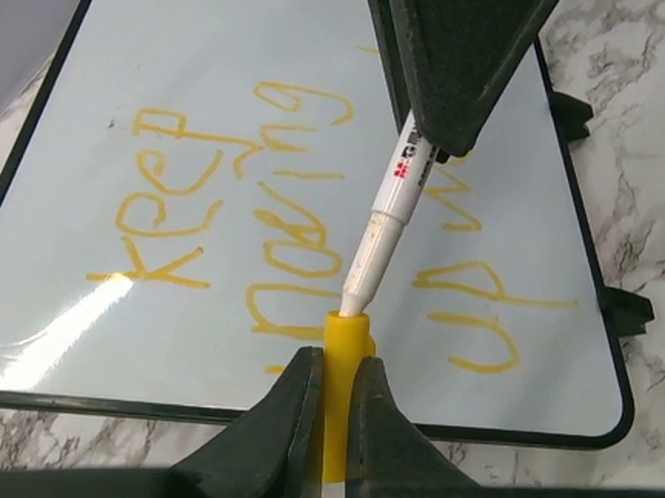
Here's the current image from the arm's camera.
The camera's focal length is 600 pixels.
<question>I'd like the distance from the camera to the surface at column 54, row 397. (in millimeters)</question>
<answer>Maybe 229 mm.</answer>
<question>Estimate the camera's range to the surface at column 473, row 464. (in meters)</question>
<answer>Its depth is about 0.313 m.</answer>
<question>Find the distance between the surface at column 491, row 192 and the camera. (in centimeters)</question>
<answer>The camera is 33.3 cm from the surface at column 491, row 192.</answer>
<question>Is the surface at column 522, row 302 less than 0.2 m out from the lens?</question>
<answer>Nope.</answer>
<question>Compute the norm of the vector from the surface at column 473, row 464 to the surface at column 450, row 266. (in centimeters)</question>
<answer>approx 11.0 cm</answer>
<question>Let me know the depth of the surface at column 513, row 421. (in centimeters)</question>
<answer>It's about 25.1 cm away.</answer>
